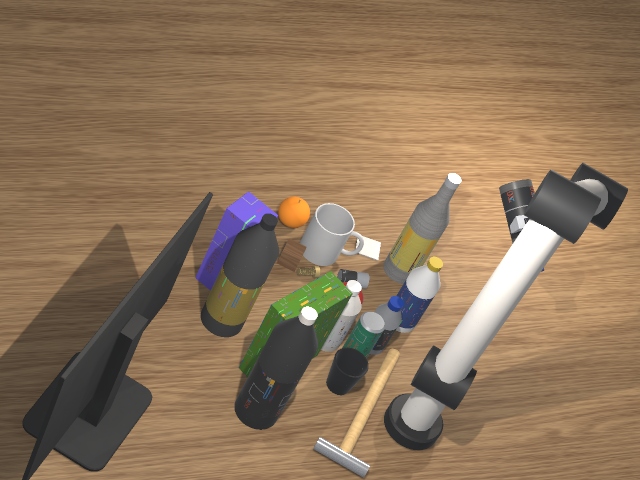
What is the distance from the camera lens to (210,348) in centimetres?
296.3

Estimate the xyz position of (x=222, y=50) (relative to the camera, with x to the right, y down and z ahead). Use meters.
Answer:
(-0.228, -0.444, 3.549)

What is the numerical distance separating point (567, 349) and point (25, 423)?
122.5cm

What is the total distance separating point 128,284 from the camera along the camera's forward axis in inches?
117.99

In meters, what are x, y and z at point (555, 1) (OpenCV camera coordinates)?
(0.646, -0.654, 4.155)

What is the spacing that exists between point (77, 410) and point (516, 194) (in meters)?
0.963

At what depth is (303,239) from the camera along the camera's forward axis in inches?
126.13

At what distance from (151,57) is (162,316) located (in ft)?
2.437

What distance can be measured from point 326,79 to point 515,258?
3.751ft

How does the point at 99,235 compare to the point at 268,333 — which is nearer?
the point at 268,333

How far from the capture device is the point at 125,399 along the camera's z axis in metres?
2.804

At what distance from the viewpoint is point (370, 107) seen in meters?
3.598

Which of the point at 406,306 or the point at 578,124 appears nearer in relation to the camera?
the point at 406,306

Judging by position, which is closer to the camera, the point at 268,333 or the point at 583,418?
the point at 268,333

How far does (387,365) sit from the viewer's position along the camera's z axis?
10.028 feet

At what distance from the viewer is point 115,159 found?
3204mm

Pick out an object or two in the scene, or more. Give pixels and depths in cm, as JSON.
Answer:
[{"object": "bottle", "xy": [421, 232], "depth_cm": 314.0}, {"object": "mug", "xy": [329, 235], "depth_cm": 313.9}]

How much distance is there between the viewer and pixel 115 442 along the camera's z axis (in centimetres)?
273.6
